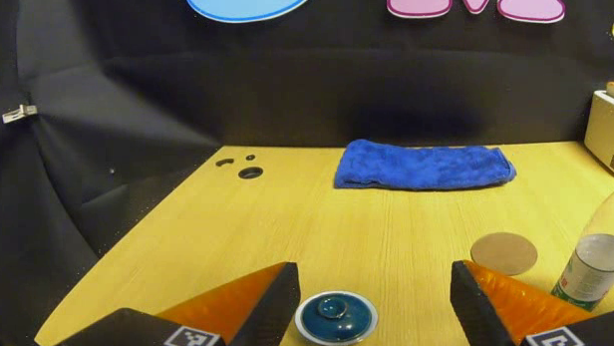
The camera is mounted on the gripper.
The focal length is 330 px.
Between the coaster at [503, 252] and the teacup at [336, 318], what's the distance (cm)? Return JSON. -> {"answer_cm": 25.1}
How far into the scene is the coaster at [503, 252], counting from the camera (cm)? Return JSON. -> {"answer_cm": 36.6}
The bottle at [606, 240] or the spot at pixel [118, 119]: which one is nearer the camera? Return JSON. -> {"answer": "bottle at [606, 240]"}
